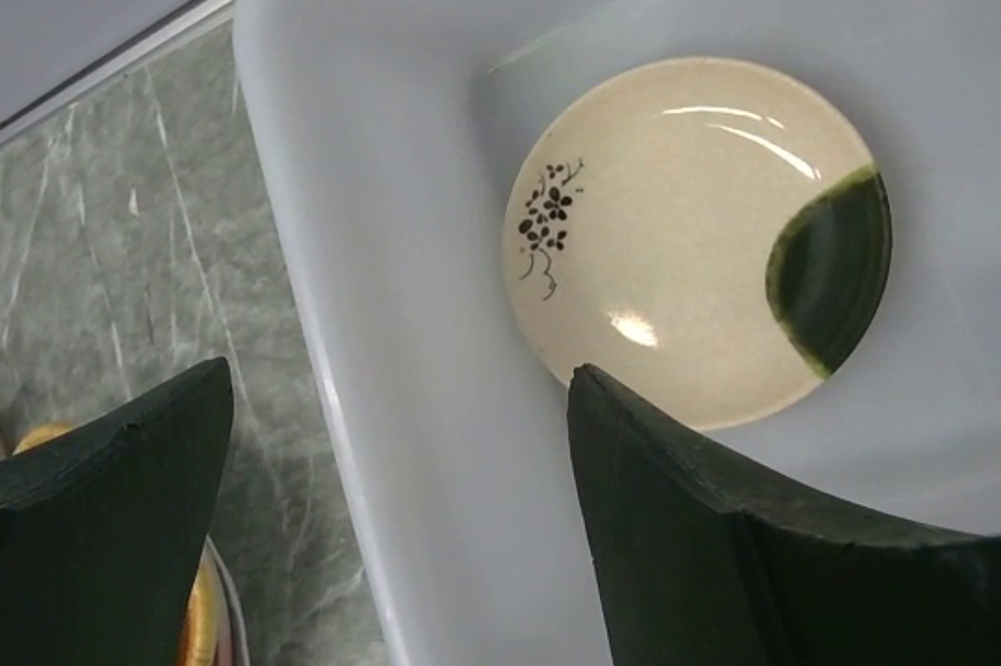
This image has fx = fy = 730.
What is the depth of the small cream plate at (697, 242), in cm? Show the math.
Physical size: about 15.2 cm
Edge pixels: (520, 174), (879, 299)
Apparent size = sqrt((879 - 520)^2 + (299 - 174)^2) = 380 px
Distance from the camera = focal length * physical size / apparent size = 730 * 15.2 / 380 = 29.2 cm
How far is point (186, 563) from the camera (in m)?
0.122
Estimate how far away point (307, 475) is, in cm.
42.5
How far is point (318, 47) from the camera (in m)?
0.289
